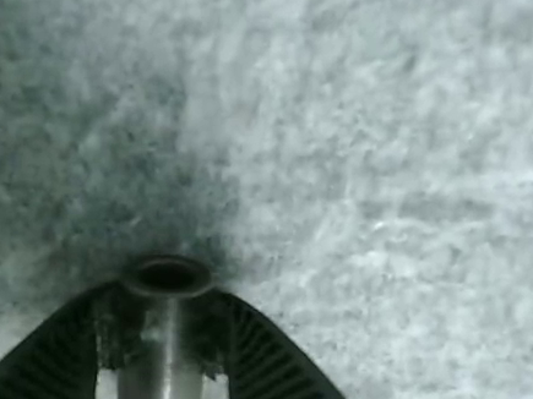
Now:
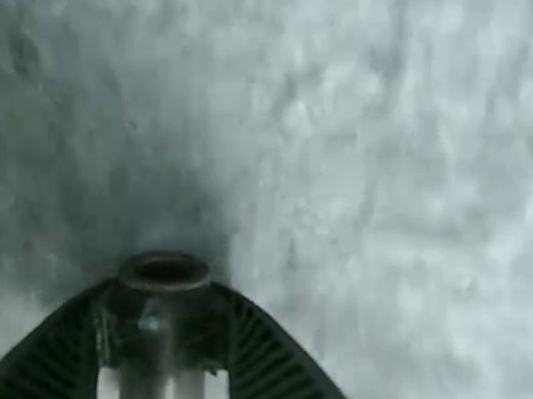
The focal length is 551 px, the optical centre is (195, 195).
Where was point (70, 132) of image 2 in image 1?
out of view
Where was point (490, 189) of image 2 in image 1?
[283, 219]
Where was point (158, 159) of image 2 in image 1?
out of view
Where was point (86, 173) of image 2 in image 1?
out of view
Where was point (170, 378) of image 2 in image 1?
moved
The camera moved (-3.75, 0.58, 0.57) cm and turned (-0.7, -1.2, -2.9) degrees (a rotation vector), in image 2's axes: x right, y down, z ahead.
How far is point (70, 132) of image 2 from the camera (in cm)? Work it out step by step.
In image 1: out of view, so can't triangulate
Depth ≈ 11.0 cm
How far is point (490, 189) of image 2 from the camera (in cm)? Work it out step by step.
In image 1: (283, 219)
Lens distortion: small
Without the rotation = (283, 219) rotated by (0.7, 1.2, 2.9) degrees = (294, 217)
Shift in x = 294 − 490 = -196 px
Pixels from centre = 294 − 195 = 99 px
Depth = (focal length × move right − pixels from centre × move ahead) ÷ shift = (551 × (-3.75) − 99 × 0.57) ÷ (-196) = (-2066.25 − 56.43) ÷ (-196) = -2122.68 ÷ (-196) = 10.8 cm
